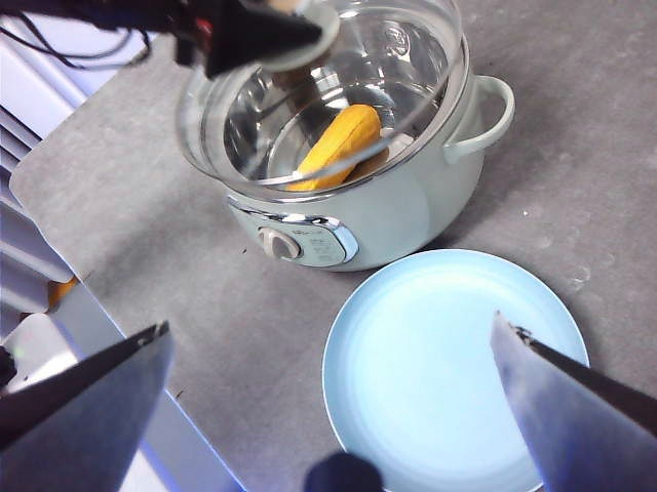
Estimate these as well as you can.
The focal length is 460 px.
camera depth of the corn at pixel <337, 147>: 42.3 centimeters
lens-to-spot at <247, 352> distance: 44.5 centimeters
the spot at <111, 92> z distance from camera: 76.4 centimeters
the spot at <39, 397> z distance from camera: 8.5 centimeters
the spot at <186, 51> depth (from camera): 36.4 centimeters
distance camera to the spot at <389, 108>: 48.9 centimeters
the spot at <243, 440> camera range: 40.2 centimeters
